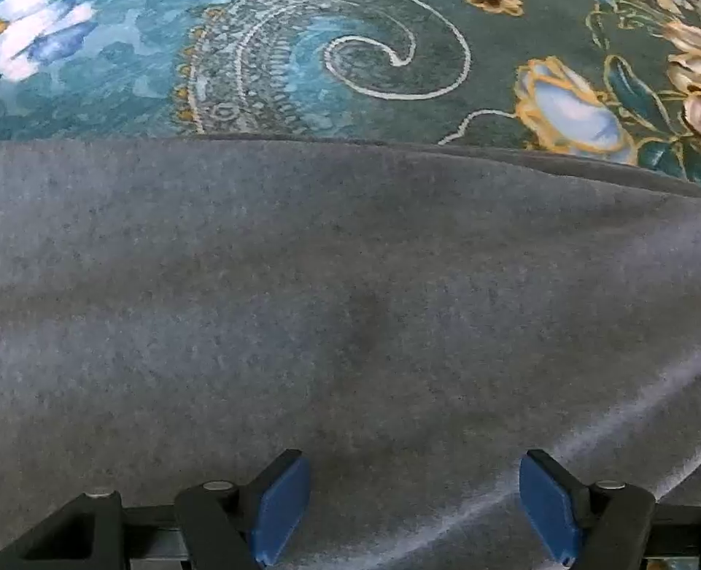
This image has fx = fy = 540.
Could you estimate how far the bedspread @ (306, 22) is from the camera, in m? 0.267 meters
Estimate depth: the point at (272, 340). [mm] 186 millimeters
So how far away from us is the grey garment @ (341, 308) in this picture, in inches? 7.5 inches
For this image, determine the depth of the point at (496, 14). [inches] 11.5 inches
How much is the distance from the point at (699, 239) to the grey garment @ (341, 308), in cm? 15.7 centimeters
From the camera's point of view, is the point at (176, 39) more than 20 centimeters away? Yes
